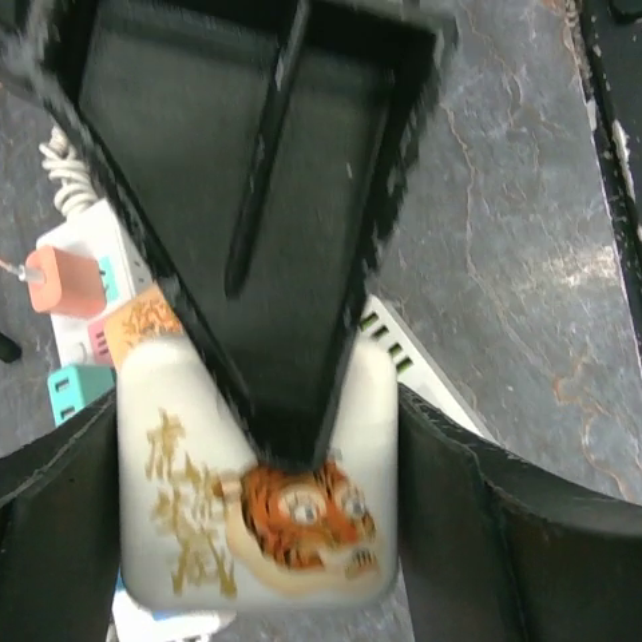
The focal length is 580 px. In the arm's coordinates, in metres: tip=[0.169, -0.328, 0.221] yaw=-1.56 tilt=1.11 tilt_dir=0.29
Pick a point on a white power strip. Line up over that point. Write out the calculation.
White power strip: at (383, 317)
Going straight down, the gripper lands at: (261, 394)
Gap right in the picture ≈ -0.021 m (measured in the arm's xy plane; from this camera angle, the point appears right of the landing spot)
Gap up in the picture ≈ 0.048 m
Picture right, in the arm's axes = (cos(yaw), sin(yaw)) = (cos(-1.56), sin(-1.56)) = (0.011, -1.000)
Picture up, in the arm's axes = (-sin(yaw), cos(yaw)) = (1.000, 0.011)
Move = gap right · picture right + gap up · picture up = -0.021 · (0.011, -1.000) + 0.048 · (1.000, 0.011) = (0.048, 0.022) m
New position = tip + move = (0.169, -0.328) + (0.048, 0.022) = (0.217, -0.306) m
Length of the move = √(0.048² + 0.022²) = 0.053 m
Lined up to begin with (within 0.02 m)? 0.053 ≥ 0.02, so no
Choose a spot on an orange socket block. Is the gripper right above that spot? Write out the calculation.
Orange socket block: at (68, 294)
Going straight down, the gripper lands at: (261, 394)
Gap right in the picture ≈ -0.217 m
Gap up in the picture ≈ 0.072 m
Picture right, in the arm's axes = (cos(yaw), sin(yaw)) = (cos(-1.56), sin(-1.56)) = (0.011, -1.000)
Picture up, in the arm's axes = (-sin(yaw), cos(yaw)) = (1.000, 0.011)
Move = gap right · picture right + gap up · picture up = -0.217 · (0.011, -1.000) + 0.072 · (1.000, 0.011) = (0.070, 0.218) m
New position = tip + move = (0.169, -0.328) + (0.070, 0.218) = (0.239, -0.110) m
Length of the move = √(0.070² + 0.218²) = 0.229 m
Lined up (within 0.02 m)? 0.229 ≥ 0.02, so no
